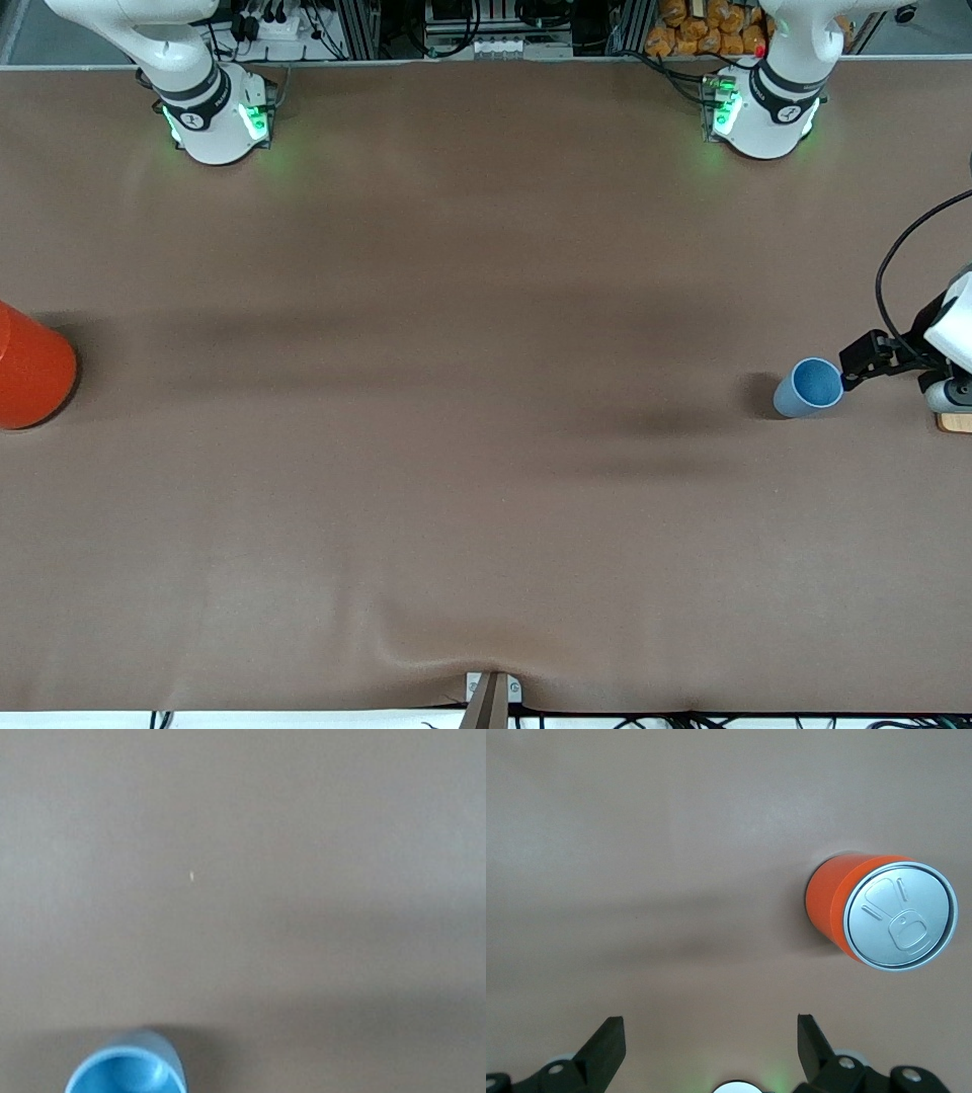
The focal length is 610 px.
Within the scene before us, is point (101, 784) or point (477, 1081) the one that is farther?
point (477, 1081)

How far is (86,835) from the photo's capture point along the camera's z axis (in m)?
0.461

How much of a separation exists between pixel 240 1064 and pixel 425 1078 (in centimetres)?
15.0

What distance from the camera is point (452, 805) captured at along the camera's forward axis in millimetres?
483

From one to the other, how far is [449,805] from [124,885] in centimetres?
26.3

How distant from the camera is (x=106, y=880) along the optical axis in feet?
1.522

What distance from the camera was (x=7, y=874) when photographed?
1.502 ft

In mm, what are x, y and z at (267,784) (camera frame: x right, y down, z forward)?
(18, -98, 471)

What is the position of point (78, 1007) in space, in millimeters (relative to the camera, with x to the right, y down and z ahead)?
(-129, 76, 466)

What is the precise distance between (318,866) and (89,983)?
0.201 m

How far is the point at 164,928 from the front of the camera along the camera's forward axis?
46.9 cm

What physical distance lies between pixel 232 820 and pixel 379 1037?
0.682 feet

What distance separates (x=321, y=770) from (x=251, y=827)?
71 millimetres

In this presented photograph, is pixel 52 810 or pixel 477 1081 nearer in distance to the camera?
pixel 52 810

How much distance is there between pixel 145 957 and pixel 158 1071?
91 mm

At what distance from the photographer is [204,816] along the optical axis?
46.8 cm

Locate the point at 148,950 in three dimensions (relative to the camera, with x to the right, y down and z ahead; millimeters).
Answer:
(-74, 31, 468)

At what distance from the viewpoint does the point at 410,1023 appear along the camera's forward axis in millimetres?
486

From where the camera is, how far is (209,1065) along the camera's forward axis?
0.475 meters

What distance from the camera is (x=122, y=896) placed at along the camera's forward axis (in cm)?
46.5
